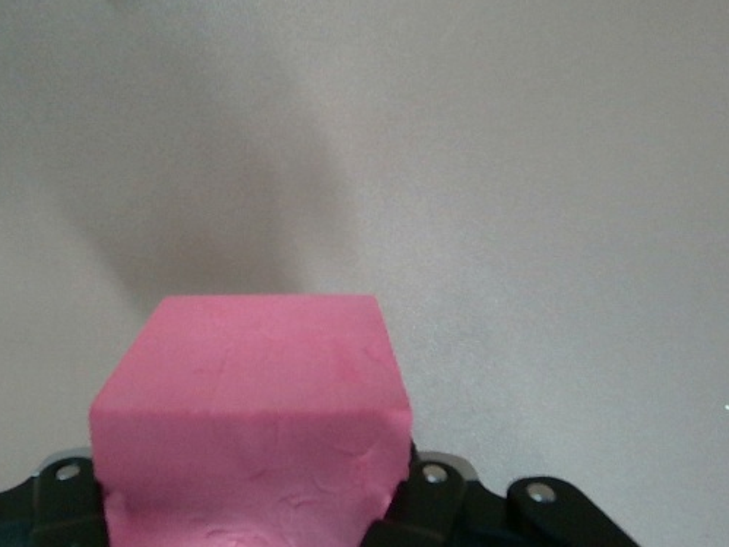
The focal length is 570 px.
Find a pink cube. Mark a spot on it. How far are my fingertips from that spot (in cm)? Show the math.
Where the fingertips would meet: at (265, 439), depth ≈ 16.4 cm
Pink cube: at (249, 423), depth ≈ 10.4 cm
Forward = object depth - fingertip depth = 10.4 - 16.4 = -6.0 cm
Right of the fingertips ≈ 0.1 cm
Down from the fingertips ≈ -2.6 cm
Total distance = sqrt(forward^2 + right^2 + down^2) = sqrt((-6.0)^2 + 0.1^2 + (-2.6)^2) = 6.5 cm
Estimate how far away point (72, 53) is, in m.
0.216
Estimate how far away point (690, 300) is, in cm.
23.1
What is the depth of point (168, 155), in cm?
22.1
